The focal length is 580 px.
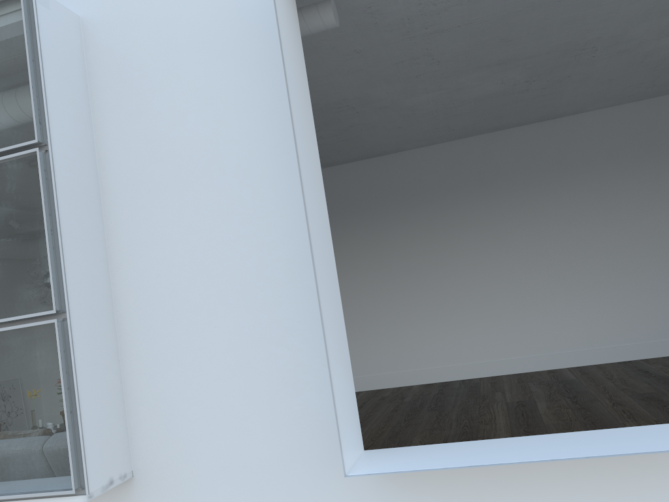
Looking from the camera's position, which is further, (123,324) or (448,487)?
(123,324)

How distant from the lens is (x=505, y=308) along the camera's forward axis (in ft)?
25.2

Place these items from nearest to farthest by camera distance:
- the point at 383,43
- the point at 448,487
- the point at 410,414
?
the point at 448,487 < the point at 383,43 < the point at 410,414

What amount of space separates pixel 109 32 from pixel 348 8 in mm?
1682

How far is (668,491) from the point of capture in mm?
2234

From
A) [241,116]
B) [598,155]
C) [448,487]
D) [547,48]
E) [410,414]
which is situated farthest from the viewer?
[598,155]

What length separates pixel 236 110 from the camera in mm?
2783

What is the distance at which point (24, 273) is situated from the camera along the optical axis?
19800mm

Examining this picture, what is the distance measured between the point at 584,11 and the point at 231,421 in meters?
4.09

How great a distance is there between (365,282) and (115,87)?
18.3 feet

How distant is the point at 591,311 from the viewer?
741 cm

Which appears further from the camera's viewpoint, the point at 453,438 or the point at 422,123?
the point at 422,123

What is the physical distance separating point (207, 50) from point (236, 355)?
1.48 metres

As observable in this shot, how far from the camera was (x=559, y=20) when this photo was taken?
184 inches

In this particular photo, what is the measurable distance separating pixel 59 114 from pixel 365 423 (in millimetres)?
4325

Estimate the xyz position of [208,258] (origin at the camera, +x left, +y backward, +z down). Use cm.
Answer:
(60, -278, 4)

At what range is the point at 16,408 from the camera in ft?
61.9

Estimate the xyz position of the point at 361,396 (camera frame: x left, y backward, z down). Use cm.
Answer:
(-36, -767, 192)

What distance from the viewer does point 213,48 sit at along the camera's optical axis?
9.30 feet

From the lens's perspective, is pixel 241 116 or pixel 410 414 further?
pixel 410 414

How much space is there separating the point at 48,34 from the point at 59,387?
18079mm

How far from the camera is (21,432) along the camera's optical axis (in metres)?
16.9

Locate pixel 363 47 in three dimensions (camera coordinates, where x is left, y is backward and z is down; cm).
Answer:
(-23, -461, -162)
